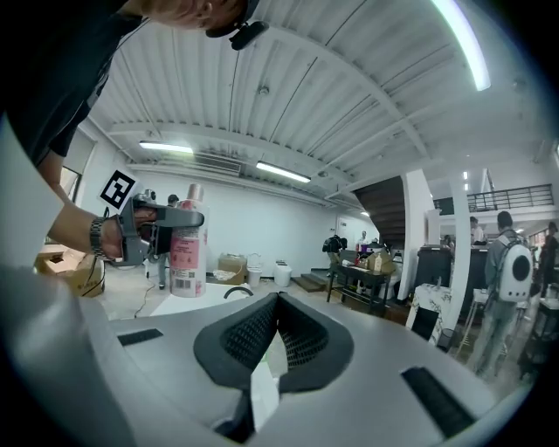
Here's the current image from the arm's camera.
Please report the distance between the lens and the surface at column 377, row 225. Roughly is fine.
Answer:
3.7m
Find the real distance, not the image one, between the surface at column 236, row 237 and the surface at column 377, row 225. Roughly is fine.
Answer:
4.4m
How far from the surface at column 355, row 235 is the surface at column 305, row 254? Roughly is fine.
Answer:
2.7m
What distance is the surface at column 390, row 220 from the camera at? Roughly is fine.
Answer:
3.3m
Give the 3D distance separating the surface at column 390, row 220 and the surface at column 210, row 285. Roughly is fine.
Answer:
4.7m
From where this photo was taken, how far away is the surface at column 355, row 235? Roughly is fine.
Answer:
5.4m
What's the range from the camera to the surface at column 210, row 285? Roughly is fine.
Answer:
1.4m
